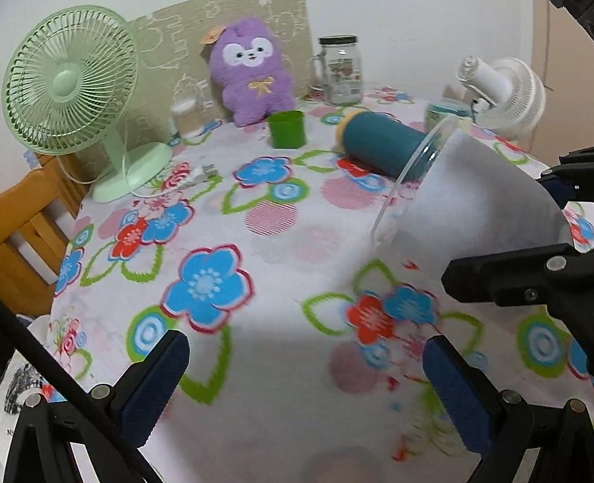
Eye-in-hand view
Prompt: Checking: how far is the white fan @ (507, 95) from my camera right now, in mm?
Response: Depth: 548 millimetres.

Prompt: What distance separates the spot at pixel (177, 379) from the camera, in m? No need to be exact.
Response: Estimated at 0.09 metres.

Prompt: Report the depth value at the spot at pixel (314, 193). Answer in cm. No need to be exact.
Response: Somewhere near 30 centimetres.

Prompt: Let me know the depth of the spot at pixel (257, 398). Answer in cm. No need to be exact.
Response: 16 centimetres or so.

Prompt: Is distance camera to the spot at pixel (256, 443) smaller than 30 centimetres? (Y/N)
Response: Y

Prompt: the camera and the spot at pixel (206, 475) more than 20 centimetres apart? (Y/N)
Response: N

